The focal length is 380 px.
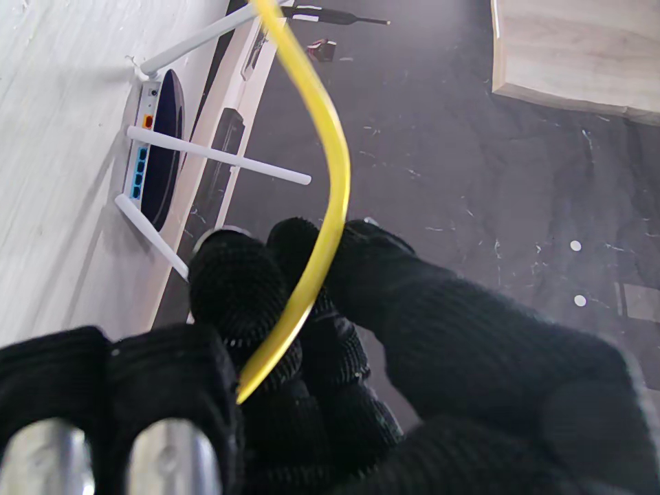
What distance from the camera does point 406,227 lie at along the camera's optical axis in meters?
0.659

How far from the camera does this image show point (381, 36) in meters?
0.813

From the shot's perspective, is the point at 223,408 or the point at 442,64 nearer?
the point at 223,408

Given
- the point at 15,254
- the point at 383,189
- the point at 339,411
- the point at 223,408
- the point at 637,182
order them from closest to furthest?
the point at 223,408, the point at 339,411, the point at 15,254, the point at 383,189, the point at 637,182

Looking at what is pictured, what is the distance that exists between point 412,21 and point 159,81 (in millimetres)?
636

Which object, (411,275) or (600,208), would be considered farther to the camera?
(600,208)

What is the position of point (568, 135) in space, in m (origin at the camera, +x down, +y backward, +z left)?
(-0.212, -0.762, -0.445)

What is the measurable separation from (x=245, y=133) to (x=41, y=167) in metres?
0.455

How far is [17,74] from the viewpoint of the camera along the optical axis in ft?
0.741

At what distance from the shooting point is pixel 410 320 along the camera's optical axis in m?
0.068

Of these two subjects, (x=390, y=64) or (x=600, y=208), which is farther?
(x=390, y=64)

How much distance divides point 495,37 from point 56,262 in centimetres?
91.0

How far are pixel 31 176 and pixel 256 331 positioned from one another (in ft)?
0.907

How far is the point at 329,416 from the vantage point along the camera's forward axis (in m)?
0.100

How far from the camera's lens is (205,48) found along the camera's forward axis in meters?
0.647

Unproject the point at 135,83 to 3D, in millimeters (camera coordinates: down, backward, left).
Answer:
(-182, -392, 216)

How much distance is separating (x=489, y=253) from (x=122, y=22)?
1.995 ft

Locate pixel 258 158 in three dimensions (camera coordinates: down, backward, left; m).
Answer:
(-0.161, -0.669, 0.131)

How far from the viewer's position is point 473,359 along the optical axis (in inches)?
2.43

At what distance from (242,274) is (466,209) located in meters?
0.655

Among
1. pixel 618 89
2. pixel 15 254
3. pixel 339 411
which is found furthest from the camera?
pixel 618 89

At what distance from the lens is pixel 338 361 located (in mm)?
105

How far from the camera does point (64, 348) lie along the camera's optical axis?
0.059 meters
